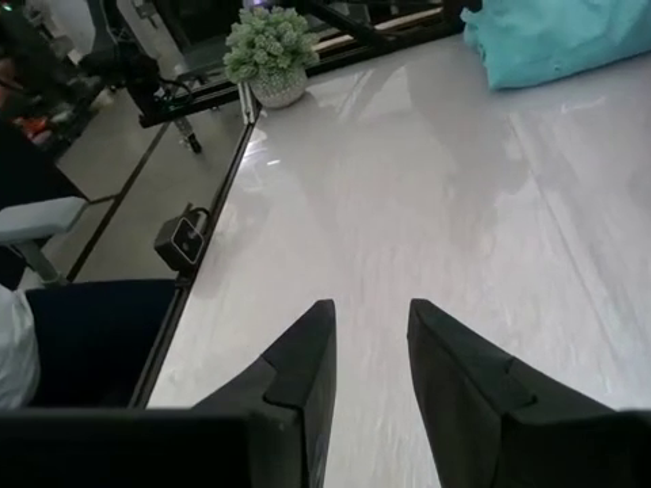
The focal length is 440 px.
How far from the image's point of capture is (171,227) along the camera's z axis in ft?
1.738

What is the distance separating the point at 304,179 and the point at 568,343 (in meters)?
0.376

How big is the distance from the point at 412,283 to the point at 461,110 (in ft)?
0.934

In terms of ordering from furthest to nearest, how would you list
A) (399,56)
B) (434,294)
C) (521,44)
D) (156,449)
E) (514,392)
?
(399,56)
(521,44)
(434,294)
(514,392)
(156,449)

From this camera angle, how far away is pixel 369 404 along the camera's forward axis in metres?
0.341

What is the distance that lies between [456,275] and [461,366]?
339 millimetres

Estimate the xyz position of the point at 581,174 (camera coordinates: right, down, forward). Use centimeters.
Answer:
(25.2, -6.9, 42.8)

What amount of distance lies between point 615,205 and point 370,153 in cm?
28.7

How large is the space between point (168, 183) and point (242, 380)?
115.91 inches

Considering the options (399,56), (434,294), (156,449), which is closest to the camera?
(156,449)

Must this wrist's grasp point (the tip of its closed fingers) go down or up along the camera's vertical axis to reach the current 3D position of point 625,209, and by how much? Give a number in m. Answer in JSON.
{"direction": "up", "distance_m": 0.050}

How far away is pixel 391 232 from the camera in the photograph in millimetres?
464

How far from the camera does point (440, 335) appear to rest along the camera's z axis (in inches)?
3.28

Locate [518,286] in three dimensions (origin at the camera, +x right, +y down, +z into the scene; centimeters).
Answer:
(16.2, 3.6, 36.6)

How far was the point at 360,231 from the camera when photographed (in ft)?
1.585

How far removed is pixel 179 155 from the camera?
304.2 cm

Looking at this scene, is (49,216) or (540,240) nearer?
(540,240)

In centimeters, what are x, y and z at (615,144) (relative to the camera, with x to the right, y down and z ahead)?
(29.3, -10.1, 43.9)

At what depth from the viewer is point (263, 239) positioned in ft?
1.748

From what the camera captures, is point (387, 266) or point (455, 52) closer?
point (387, 266)

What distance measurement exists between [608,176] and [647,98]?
13.4cm

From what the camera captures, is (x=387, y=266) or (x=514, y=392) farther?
(x=387, y=266)

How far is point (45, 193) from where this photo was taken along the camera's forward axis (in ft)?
8.264

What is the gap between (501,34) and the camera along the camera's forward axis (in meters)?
0.562

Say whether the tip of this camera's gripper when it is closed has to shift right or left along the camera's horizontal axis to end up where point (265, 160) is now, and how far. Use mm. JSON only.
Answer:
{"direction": "left", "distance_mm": 102}

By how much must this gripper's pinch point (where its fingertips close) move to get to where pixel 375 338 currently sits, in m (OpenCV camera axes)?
(0.031, 0.063, 0.273)

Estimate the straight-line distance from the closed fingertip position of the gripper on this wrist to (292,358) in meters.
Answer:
0.040
